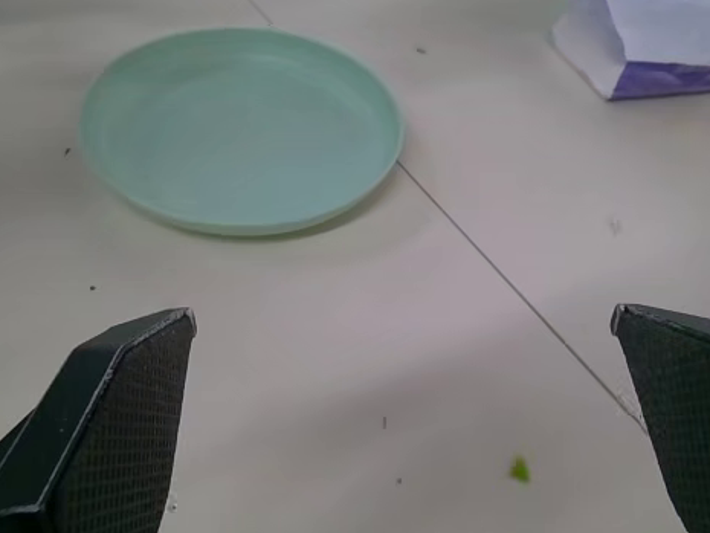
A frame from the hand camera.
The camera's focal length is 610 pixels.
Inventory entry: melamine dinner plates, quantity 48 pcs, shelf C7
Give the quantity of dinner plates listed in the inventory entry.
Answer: 48 pcs
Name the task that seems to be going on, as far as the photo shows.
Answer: Possibly tabletop pick-and-place, with nothing gripped yet
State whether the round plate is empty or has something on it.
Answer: The plate is empty.
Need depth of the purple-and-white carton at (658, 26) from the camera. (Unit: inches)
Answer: 18.2 inches
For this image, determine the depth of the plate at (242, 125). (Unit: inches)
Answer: 15.2 inches
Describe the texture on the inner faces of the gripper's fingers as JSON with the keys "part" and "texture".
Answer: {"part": "inner faces of gripper fingers", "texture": "fine grid"}
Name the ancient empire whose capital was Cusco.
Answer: The Inca Empire
